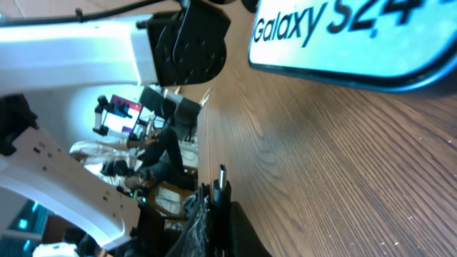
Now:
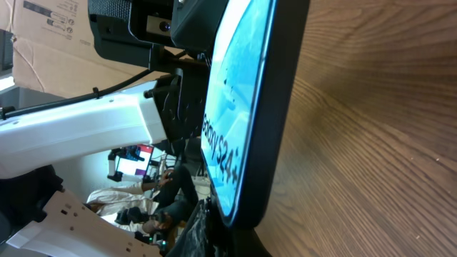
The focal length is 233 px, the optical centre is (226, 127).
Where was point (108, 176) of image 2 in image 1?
[93, 129]
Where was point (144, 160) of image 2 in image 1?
[132, 118]
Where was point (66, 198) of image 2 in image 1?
[40, 136]
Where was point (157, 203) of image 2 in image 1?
[141, 162]
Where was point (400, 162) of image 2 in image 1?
[406, 141]
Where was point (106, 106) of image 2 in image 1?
[90, 32]
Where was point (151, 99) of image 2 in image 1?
[144, 31]
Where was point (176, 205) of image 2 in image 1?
[160, 165]
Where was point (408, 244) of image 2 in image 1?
[397, 223]
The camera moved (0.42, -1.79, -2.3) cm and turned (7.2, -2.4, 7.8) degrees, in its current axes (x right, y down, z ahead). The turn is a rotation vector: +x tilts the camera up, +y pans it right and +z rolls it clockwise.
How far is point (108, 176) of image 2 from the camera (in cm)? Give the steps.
Match in image 1: (93, 129)
Lens distortion: small
Corrected for the turn = (93, 129) rotated by (-7.2, 2.4, -7.8) degrees = (107, 175)
Disparity in x = 107 - 108 = -1 px, too small to triangulate
Depth ~ 297.8 cm
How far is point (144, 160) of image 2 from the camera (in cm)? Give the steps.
Match in image 1: (132, 118)
Lens distortion: small
Corrected for the turn = (132, 118) rotated by (-7.2, 2.4, -7.8) degrees = (144, 159)
Disparity in y = 159 - 160 = -1 px, too small to triangulate
Depth ~ 334.2 cm
